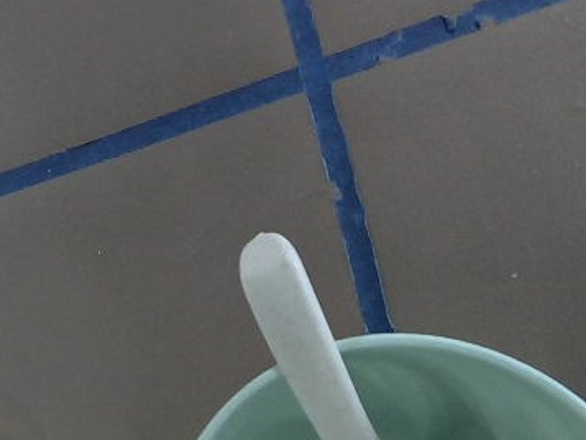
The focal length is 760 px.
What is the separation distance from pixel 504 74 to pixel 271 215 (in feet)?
0.305

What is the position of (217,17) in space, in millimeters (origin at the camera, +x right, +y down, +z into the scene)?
(-29, -78, 295)

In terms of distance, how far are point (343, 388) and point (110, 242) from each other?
0.125m

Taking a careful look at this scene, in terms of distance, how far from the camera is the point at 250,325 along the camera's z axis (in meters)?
0.273

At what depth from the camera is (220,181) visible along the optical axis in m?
0.284

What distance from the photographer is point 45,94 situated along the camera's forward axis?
1.021ft

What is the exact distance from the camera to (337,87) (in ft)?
0.912

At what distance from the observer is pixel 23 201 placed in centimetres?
30.6

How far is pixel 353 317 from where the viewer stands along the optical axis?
263 millimetres

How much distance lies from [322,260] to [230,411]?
76mm

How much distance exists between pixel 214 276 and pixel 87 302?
5.4 centimetres

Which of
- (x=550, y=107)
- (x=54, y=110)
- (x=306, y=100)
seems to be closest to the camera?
(x=550, y=107)

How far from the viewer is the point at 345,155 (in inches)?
10.75

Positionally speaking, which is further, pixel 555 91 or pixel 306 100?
pixel 306 100

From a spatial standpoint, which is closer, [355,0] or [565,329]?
[565,329]

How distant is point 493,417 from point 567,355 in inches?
1.34

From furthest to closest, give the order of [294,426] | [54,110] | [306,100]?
[54,110] > [306,100] > [294,426]

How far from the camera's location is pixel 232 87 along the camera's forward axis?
0.948ft

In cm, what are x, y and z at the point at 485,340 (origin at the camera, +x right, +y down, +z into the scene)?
(6.3, 4.0, 25.2)

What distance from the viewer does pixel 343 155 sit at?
0.273 m

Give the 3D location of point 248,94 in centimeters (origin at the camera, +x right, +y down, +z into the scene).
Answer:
(-1.7, -4.7, 28.7)

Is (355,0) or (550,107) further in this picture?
(355,0)

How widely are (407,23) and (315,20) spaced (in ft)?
0.110
